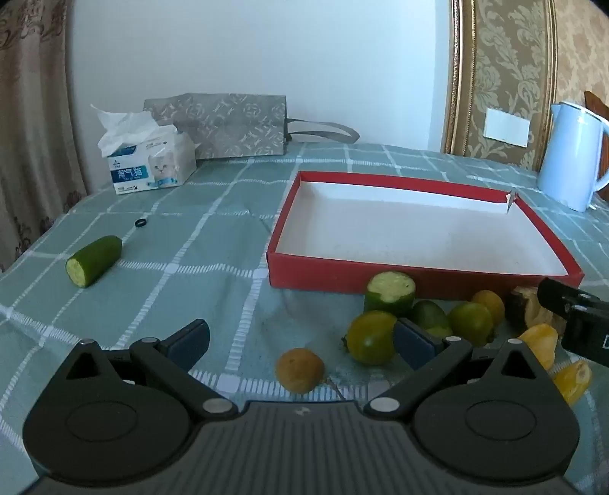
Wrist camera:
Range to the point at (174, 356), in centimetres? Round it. Approximately 10 centimetres.
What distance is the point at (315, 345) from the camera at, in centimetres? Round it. The point at (315, 345) sits about 18 centimetres away.
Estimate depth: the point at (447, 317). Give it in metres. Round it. I'd estimate 0.17 metres.
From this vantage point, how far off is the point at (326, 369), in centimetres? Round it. 16 centimetres.
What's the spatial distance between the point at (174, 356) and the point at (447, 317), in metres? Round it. My estimate is 0.16 metres.
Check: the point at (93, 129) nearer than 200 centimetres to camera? Yep
